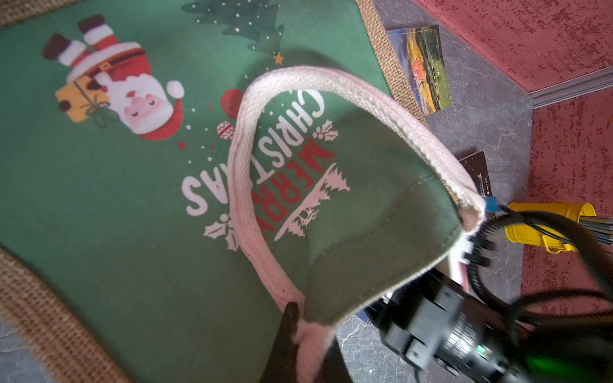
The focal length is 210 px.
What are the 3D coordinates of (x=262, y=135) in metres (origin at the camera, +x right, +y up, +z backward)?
(-0.031, 0.038, -0.160)

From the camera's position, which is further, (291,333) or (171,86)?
(171,86)

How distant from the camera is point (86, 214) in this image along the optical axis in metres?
0.116

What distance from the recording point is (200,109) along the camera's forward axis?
5.90 inches

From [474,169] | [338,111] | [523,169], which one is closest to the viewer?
[338,111]

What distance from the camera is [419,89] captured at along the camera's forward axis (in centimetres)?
40.2

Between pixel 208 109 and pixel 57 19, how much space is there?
0.092 m

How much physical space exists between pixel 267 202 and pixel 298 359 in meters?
0.099

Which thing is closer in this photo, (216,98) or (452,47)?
(216,98)

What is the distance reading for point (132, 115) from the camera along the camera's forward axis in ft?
0.438

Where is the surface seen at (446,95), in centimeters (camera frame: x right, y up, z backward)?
(28.9, 17.9, -43.6)

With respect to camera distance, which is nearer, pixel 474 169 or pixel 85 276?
pixel 85 276

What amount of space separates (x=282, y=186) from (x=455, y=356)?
179 millimetres

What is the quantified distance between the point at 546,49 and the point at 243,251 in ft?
2.511

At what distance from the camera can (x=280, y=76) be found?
0.506 feet

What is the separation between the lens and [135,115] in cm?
13.4

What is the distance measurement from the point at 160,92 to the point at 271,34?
95 millimetres

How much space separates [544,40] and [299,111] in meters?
0.659

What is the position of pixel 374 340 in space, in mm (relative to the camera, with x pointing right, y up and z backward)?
(112, -228, -346)

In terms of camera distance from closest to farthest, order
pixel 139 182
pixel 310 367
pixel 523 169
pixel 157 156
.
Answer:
pixel 310 367
pixel 139 182
pixel 157 156
pixel 523 169

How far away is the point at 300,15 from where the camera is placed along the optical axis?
0.183 meters

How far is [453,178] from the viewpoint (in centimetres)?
10.5

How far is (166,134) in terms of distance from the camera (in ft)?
0.464
